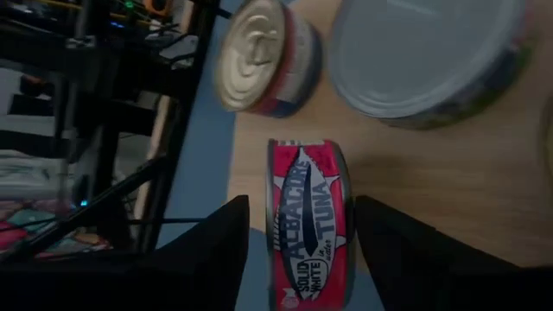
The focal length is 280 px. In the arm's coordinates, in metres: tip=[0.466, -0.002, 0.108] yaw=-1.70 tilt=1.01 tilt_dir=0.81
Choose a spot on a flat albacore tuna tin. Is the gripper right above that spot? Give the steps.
Flat albacore tuna tin: pixel (308, 226)
Spot straight below the gripper: (305, 204)
Offset right in the image ≈ 0.009 m
Offset up in the image ≈ -0.007 m
Image right, in the arm's axes = (cos(yaw), sin(yaw)) = (cos(-1.70), sin(-1.70)) = (-0.129, -0.992)
Image up, in the arm's axes = (-sin(yaw), cos(yaw)) = (0.992, -0.129)
Move = offset right × image right + offset up × image up = 0.009 × (-0.129, -0.992) + (-0.007) × (0.992, -0.129) = (-0.008, -0.008) m
Goal = tip + move = (0.466, -0.002) + (-0.008, -0.008) = (0.458, -0.010) m
Distance to move = √((-0.008)² + (-0.008)²) = 0.011 m
Lined up (within 0.02 m)? 0.011 < 0.02, so yes
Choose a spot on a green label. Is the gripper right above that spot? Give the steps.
Green label: pixel (429, 59)
Spot straight below the gripper: (305, 204)
Offset right in the image ≈ 0.035 m
Offset up in the image ≈ 0.059 m
Image right, in the arm's axes = (cos(yaw), sin(yaw)) = (cos(-1.70), sin(-1.70)) = (-0.129, -0.992)
Image up, in the arm's axes = (-sin(yaw), cos(yaw)) = (0.992, -0.129)
Move = offset right × image right + offset up × image up = 0.035 × (-0.129, -0.992) + 0.059 × (0.992, -0.129) = (0.054, -0.042) m
Goal = tip + move = (0.466, -0.002) + (0.054, -0.042) = (0.520, -0.044) m
Distance to move = √(0.054² + (-0.042)²) = 0.068 m
Lined up (within 0.02 m)? 0.068 ≥ 0.02, so no
